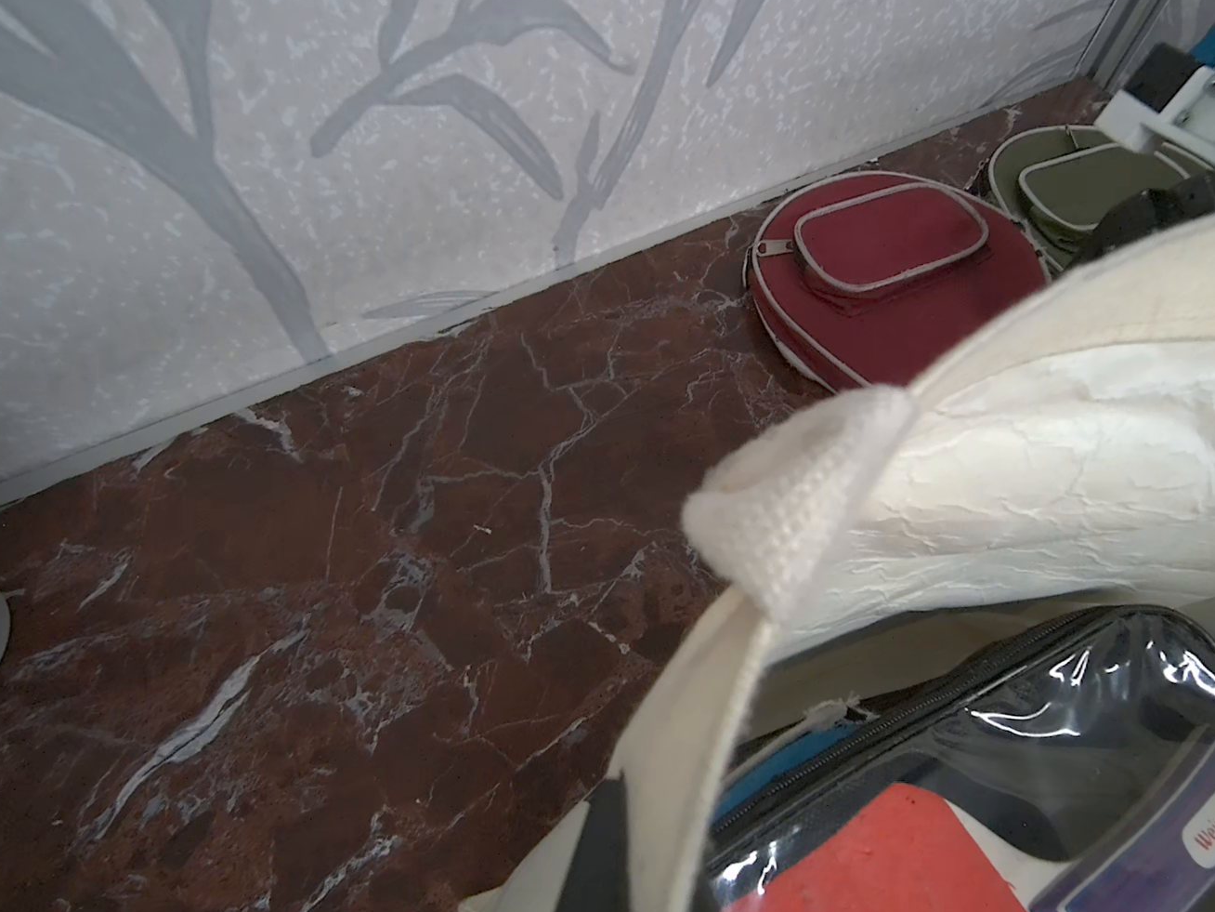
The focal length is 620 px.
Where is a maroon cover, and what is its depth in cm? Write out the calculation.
Pixel: (892, 263)
Edge pixels: (776, 341), (974, 198)
Size in the image = √((974 − 776)² + (341 − 198)²) = 244 px
Real size ≈ 18.8 cm
Depth = focal length × real size / size in the image = 620 × 18.8 / 244 = 47.8 cm
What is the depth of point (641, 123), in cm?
46.3
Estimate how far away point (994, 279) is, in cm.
43.8
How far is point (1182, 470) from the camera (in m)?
0.133
